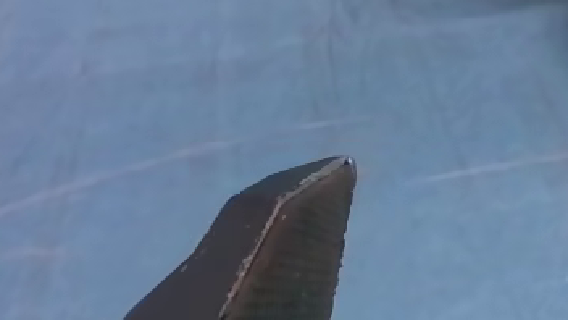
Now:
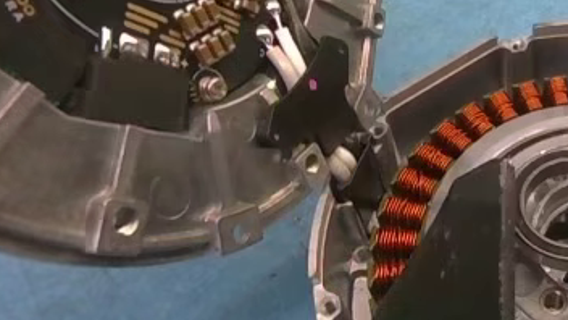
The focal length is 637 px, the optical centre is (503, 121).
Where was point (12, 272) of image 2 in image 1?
out of view
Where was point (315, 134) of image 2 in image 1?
out of view
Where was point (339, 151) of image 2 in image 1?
out of view
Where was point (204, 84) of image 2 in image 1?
out of view
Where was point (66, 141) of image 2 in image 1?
out of view
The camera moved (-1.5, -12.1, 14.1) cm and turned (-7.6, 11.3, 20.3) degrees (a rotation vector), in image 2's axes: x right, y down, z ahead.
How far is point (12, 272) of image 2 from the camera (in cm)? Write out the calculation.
In image 1: out of view, so can't triangulate
Estimated depth ~ 13.2 cm
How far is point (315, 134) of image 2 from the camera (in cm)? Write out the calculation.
In image 1: out of view, so can't triangulate
Estimated depth ~ 10.2 cm
